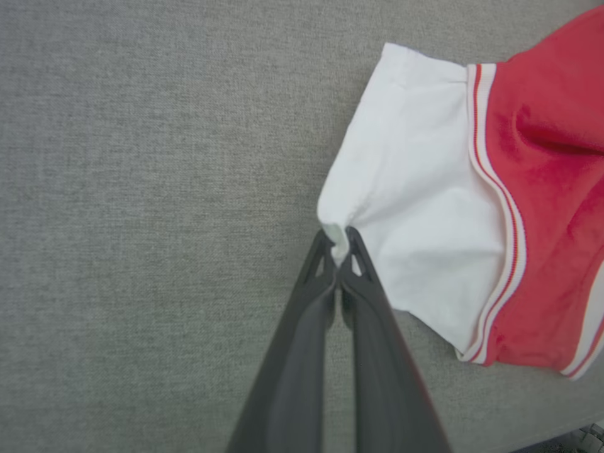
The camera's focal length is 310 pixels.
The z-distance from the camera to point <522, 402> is 16.1 cm.
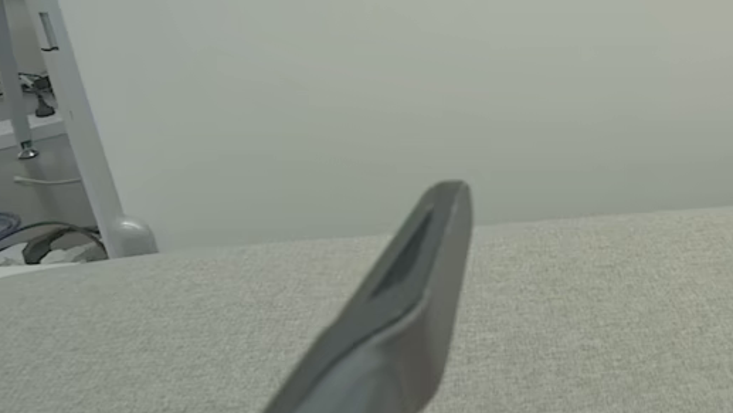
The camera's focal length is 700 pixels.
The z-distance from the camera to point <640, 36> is 60.1 cm.
